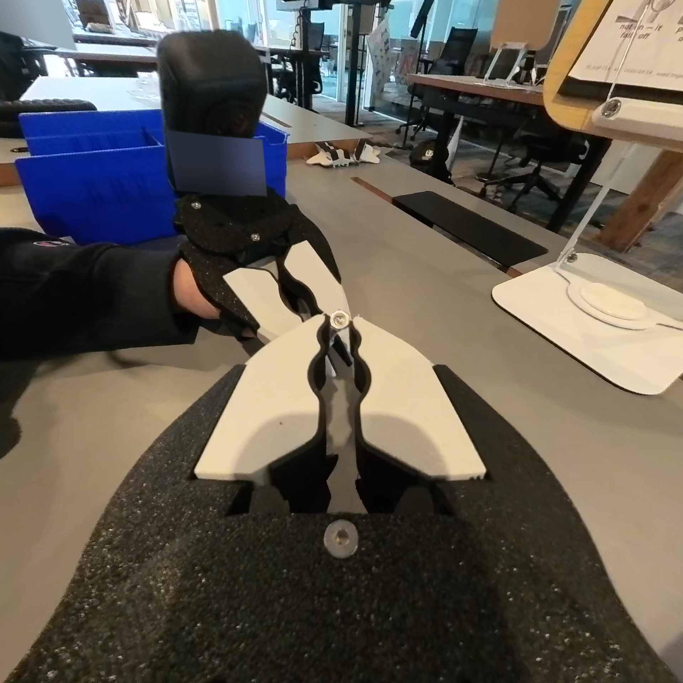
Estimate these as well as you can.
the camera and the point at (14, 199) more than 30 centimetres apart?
yes

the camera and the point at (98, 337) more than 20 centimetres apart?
yes

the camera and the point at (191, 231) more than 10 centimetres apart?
yes

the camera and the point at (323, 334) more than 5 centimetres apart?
yes

